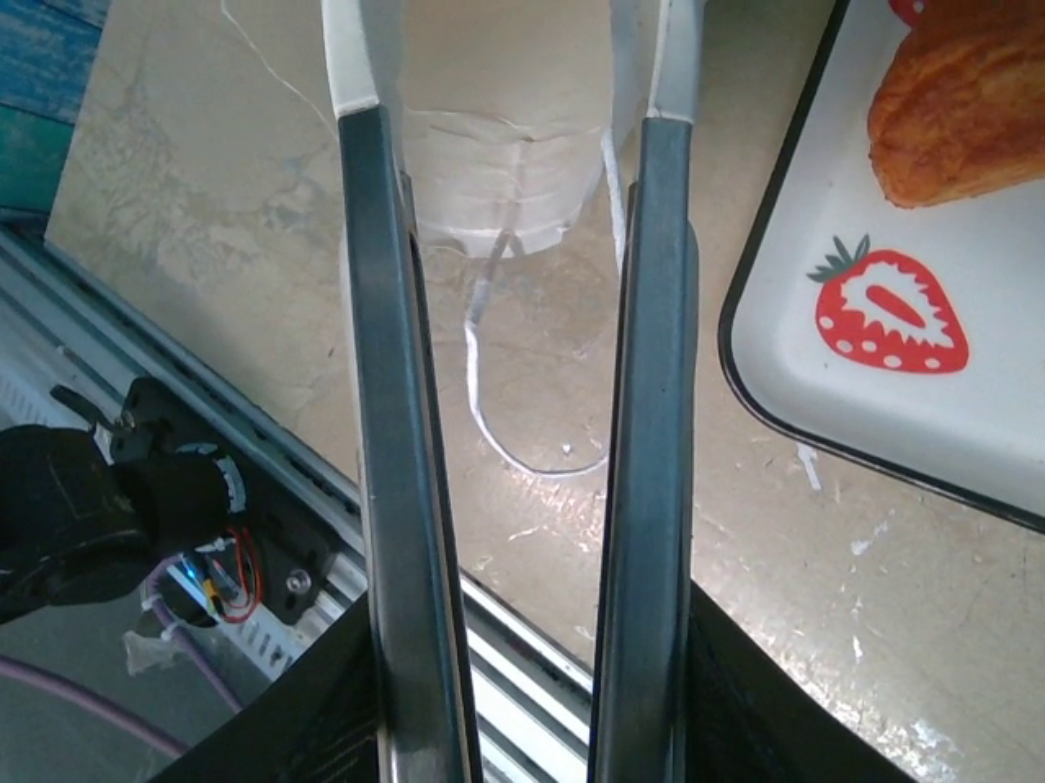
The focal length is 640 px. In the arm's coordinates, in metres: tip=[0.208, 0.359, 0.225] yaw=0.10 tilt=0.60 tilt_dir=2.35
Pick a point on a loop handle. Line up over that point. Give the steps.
Loop handle: pixel (498, 433)
Spot straight below the gripper: (532, 605)
Error right in the image ≈ -0.113 m
Error up in the image ≈ 0.001 m
Image right, in the arm's axes = (cos(yaw), sin(yaw)) = (cos(0.10), sin(0.10)) = (0.995, 0.100)
Image up, in the arm's axes = (-sin(yaw), cos(yaw)) = (-0.100, 0.995)
Move = error right × image right + error up × image up = -0.113 × (0.995, 0.100) + 0.001 × (-0.100, 0.995) = (-0.113, -0.010) m
Goal = tip + move = (0.208, 0.359) + (-0.113, -0.010) = (0.095, 0.349) m
Length of the move = √((-0.113)² + (-0.010)²) = 0.113 m
Lined up to begin with (within 0.02 m)? 0.113 ≥ 0.02, so no
